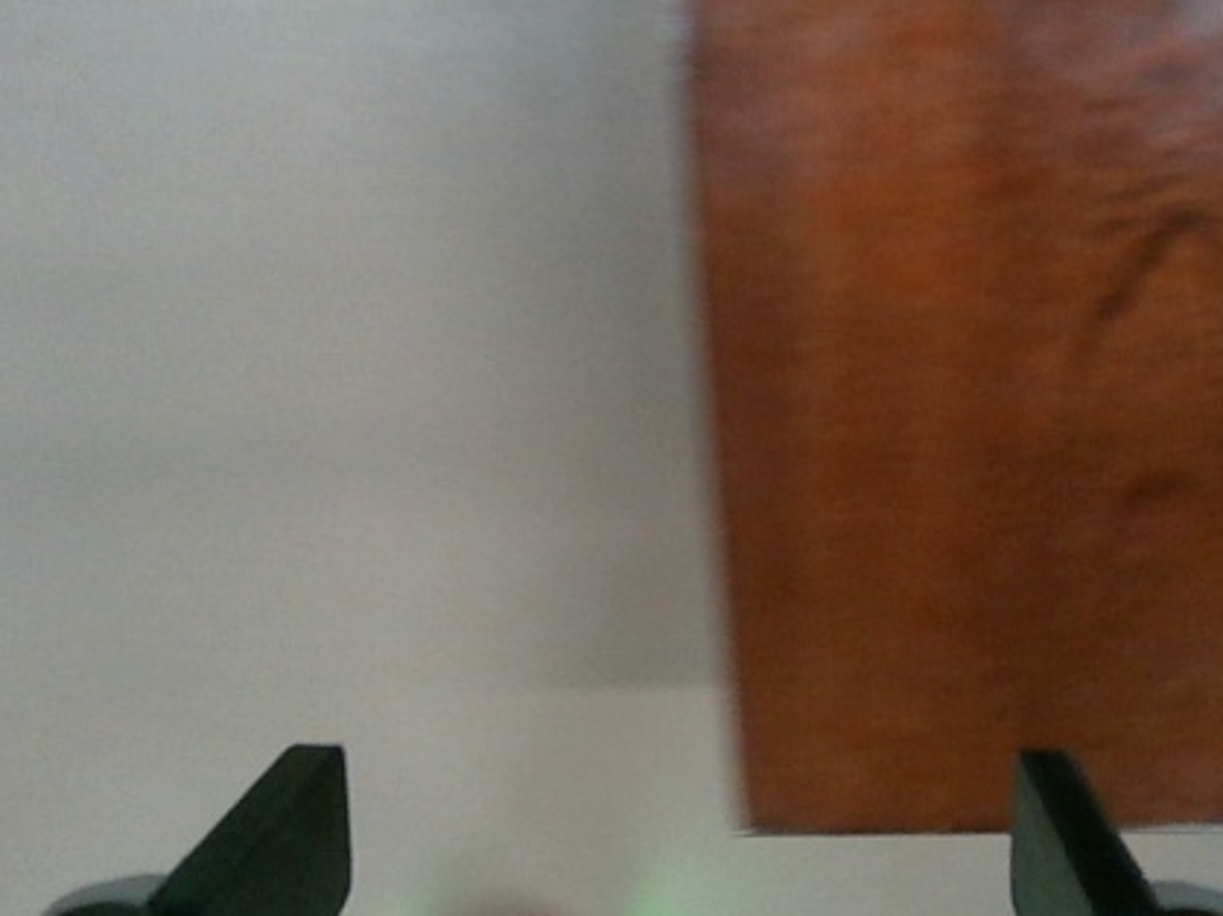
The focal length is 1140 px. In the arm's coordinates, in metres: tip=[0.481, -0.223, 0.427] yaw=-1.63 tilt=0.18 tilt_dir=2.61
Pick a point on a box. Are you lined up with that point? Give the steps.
Box: pixel (1090, 313)
Going straight down, the gripper lands at: (774, 397)
Error right in the picture ≈ 0.103 m
Error up in the picture ≈ 0.030 m
Picture right, in the arm's axes = (cos(yaw), sin(yaw)) = (cos(-1.63), sin(-1.63)) = (-0.059, -0.998)
Picture up, in the arm's axes = (-sin(yaw), cos(yaw)) = (0.998, -0.059)
Move = error right × picture right + error up × picture up = 0.103 × (-0.059, -0.998) + 0.030 × (0.998, -0.059) = (0.024, -0.105) m
New position = tip + move = (0.481, -0.223) + (0.024, -0.105) = (0.505, -0.328) m
Length of the move = √(0.024² + (-0.105)²) = 0.108 m
Lined up (within 0.02 m)? 0.108 ≥ 0.02, so no
